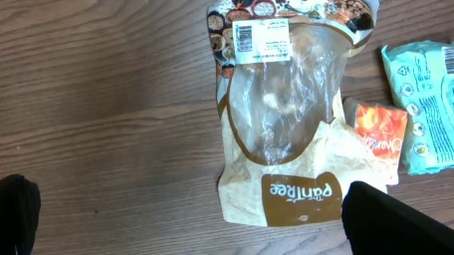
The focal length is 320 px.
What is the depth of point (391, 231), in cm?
7.4
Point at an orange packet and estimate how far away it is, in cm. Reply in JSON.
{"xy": [377, 121], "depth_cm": 29.3}
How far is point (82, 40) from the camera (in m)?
0.32
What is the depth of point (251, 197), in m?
0.30
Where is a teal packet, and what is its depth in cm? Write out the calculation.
Position in the image: (446, 143)
Edges: (424, 40), (448, 168)
Apparent size = sqrt((448 - 424)**2 + (168 - 40)**2) = 130 px
Actual size ~ 11.8 cm
Depth = focal length * actual size / apparent size = 320 * 11.8 / 130 = 29.0 cm
